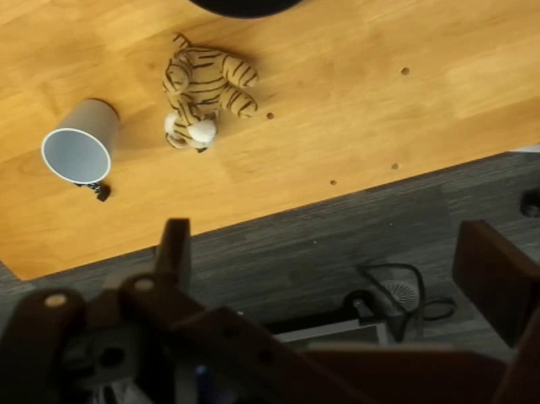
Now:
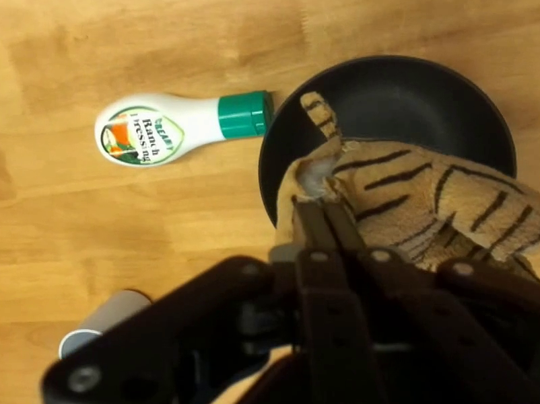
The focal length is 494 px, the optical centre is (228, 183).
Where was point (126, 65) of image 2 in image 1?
out of view
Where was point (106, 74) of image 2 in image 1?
out of view
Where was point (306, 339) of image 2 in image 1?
on the gripper
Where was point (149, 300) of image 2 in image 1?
[106, 104]
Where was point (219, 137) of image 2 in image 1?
out of view
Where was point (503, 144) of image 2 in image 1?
out of view
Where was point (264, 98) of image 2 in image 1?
out of view
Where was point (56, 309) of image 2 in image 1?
[33, 138]
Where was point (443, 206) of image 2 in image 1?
moved
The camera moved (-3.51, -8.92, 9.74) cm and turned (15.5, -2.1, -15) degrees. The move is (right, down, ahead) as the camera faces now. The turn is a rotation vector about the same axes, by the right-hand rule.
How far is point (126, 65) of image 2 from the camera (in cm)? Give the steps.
In image 1: out of view, so can't triangulate
Depth ≈ 43.0 cm
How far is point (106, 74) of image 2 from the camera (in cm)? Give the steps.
In image 1: out of view, so can't triangulate
Depth ≈ 43.8 cm
